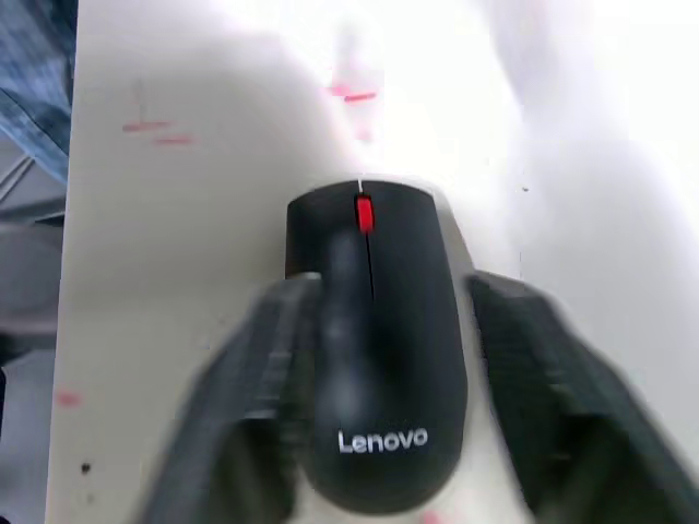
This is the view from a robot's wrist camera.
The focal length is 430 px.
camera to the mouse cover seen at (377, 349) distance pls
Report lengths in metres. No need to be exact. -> 0.13
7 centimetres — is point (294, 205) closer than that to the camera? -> no
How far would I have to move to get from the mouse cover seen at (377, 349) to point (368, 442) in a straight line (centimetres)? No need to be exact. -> 3
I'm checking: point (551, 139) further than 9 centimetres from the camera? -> yes
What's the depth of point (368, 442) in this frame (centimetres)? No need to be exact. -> 12
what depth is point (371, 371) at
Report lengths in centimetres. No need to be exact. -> 13
